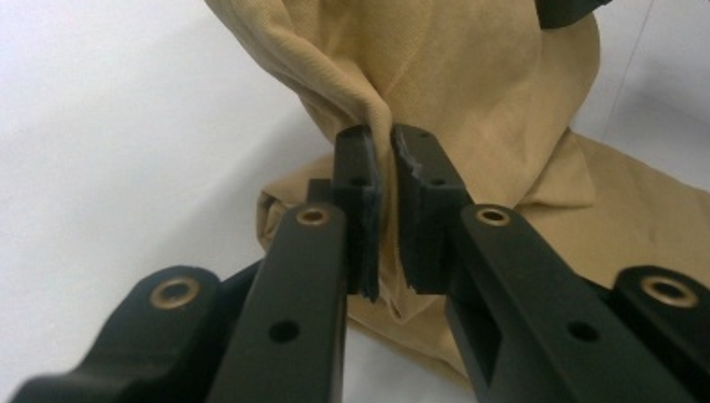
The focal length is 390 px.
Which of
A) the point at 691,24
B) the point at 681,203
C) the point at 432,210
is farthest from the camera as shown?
the point at 691,24

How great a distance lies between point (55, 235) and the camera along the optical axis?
0.158 m

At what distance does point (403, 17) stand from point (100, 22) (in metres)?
0.211

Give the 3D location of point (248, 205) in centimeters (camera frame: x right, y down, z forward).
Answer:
(-4.8, 0.2, 17.6)

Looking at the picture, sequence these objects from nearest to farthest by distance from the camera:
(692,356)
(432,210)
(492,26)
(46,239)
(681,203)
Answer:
(692,356), (432,210), (492,26), (46,239), (681,203)

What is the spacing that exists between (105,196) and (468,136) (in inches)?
6.06

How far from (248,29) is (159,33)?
0.167 meters

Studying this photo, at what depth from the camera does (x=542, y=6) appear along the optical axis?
0.144 meters

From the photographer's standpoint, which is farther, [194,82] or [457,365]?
[194,82]

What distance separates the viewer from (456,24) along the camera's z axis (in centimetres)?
11.9

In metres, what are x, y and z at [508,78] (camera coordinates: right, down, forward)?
(0.059, -0.047, 0.150)

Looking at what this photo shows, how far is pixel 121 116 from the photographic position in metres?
0.194

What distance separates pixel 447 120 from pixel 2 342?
0.171 meters

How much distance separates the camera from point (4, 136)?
0.589 ft

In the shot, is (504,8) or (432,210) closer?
(432,210)

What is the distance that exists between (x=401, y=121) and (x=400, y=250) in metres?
0.043

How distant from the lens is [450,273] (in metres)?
0.081

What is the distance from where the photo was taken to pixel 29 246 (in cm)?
15.4

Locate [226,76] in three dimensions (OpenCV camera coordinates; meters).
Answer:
(-0.072, -0.070, 0.218)

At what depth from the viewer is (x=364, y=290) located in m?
0.090

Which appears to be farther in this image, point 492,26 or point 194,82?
point 194,82

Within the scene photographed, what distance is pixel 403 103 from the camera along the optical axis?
0.116m
